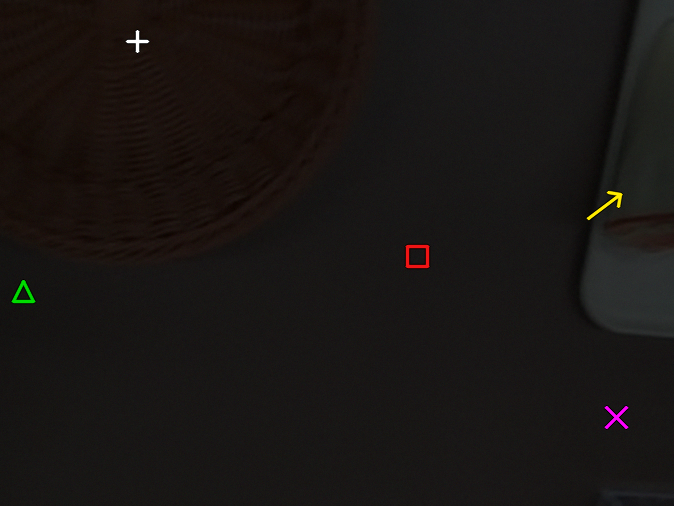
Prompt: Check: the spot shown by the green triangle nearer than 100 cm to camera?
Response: Yep

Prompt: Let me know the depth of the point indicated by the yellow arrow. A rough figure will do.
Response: ~64 cm

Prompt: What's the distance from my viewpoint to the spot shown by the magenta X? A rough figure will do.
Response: ~69 cm

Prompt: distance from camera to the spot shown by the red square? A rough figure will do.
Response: ~65 cm

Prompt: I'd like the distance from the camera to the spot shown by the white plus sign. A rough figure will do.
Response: ~58 cm

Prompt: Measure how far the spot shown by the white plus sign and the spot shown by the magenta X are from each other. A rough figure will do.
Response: ~41 cm

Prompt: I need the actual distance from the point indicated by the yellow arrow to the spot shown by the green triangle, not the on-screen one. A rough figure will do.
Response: ~39 cm

